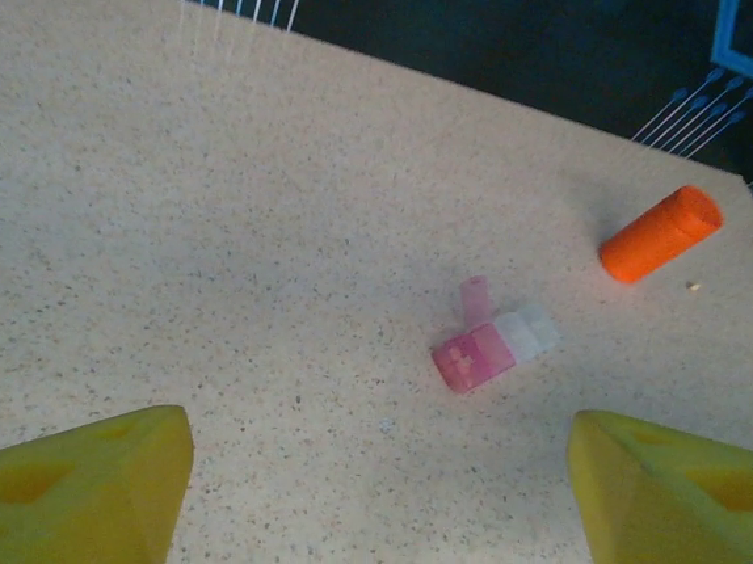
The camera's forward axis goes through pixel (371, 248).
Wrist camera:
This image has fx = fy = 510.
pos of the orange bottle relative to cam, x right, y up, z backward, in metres (0.279, 0.014, -0.489)
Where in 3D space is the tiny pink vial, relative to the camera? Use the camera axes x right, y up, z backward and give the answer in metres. (0.094, -0.079, -0.402)
